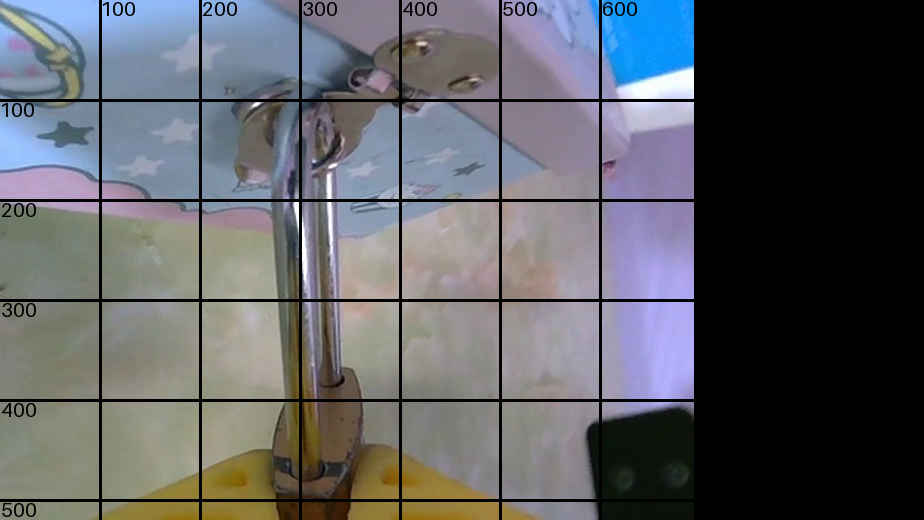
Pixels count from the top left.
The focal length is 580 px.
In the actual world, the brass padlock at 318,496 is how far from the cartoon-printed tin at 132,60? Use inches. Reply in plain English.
The cartoon-printed tin at 132,60 lies at a distance from the brass padlock at 318,496 of about 2.2 in.

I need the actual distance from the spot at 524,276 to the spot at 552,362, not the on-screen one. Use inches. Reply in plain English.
The actual distance between the spot at 524,276 and the spot at 552,362 is close to 2.7 in.

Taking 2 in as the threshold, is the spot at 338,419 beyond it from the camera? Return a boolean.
true

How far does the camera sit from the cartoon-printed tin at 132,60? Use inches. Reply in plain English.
Seen from the camera, the cartoon-printed tin at 132,60 lies at a depth of 2.4 in.

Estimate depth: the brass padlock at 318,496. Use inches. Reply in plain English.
In this image, the depth of the brass padlock at 318,496 is roughly 2.8 in.

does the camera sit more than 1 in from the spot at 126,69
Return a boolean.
true

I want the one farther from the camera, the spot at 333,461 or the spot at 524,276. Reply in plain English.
In this photo, of the spot at 333,461 and the spot at 524,276, the more distant one is the spot at 524,276.

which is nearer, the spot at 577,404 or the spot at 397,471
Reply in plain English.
Looking at the spot at 577,404 and the spot at 397,471, what sits nearer the lens is the spot at 397,471.

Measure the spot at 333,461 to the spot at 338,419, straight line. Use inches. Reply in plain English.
The straight-line distance between the spot at 333,461 and the spot at 338,419 is 0.3 in.

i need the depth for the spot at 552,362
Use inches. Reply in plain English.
The camera sees the spot at 552,362 at a depth of 15.4 in.

